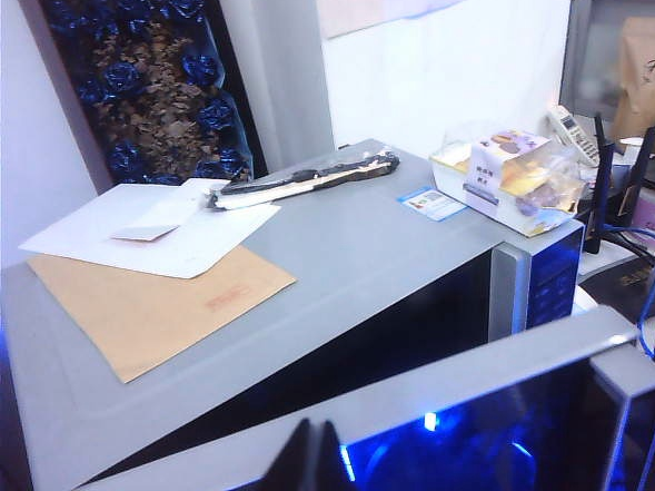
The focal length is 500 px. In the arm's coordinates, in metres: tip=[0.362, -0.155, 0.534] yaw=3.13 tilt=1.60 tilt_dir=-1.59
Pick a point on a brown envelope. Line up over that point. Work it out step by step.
Brown envelope: pixel (141, 317)
Where the gripper would land: below the image
Offset right in the image ≈ -0.184 m
Offset up in the image ≈ 0.244 m
Image right, in the arm's axes = (cos(yaw), sin(yaw)) = (cos(3.13), sin(3.13)) = (-1.000, 0.012)
Image up, in the arm's axes = (-sin(yaw), cos(yaw)) = (-0.012, -1.000)
Move = offset right × image right + offset up × image up = -0.184 × (-1.000, 0.012) + 0.244 × (-0.012, -1.000) = (0.181, -0.246) m
Target = tip + move = (0.362, -0.155) + (0.181, -0.246) = (0.543, -0.401) m
Length of the move = √(0.181² + (-0.246)²) = 0.305 m
Lined up before the move (within 0.02 m)? 0.305 ≥ 0.02, so no
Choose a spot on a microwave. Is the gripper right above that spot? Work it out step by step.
Microwave: pixel (398, 291)
Where the gripper would land: below the image
Offset right in the image ≈ 0.013 m
Offset up in the image ≈ 0.261 m
Image right, in the arm's axes = (cos(yaw), sin(yaw)) = (cos(3.13), sin(3.13)) = (-1.000, 0.012)
Image up, in the arm's axes = (-sin(yaw), cos(yaw)) = (-0.012, -1.000)
Move = offset right × image right + offset up × image up = 0.013 × (-1.000, 0.012) + 0.261 × (-0.012, -1.000) = (-0.016, -0.261) m
Target = tip + move = (0.362, -0.155) + (-0.016, -0.261) = (0.346, -0.416) m
Length of the move = √((-0.016)² + (-0.261)²) = 0.261 m
Lined up (within 0.02 m)? 0.261 ≥ 0.02, so no
